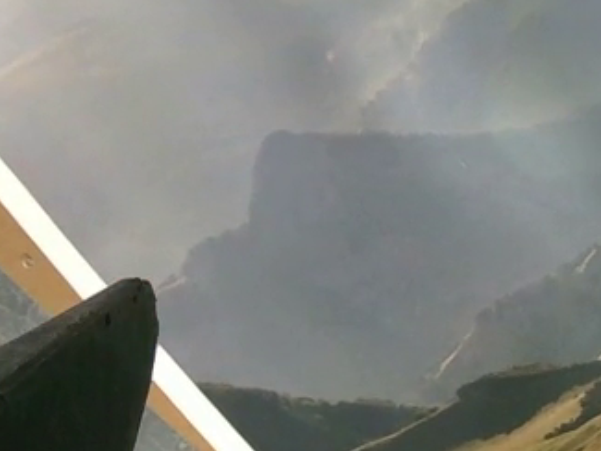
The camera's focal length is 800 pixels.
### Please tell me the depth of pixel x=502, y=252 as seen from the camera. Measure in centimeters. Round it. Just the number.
22

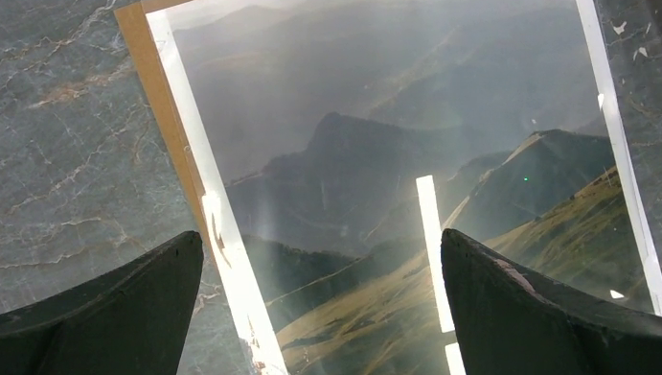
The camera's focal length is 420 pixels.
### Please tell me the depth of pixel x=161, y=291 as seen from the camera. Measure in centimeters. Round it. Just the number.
11

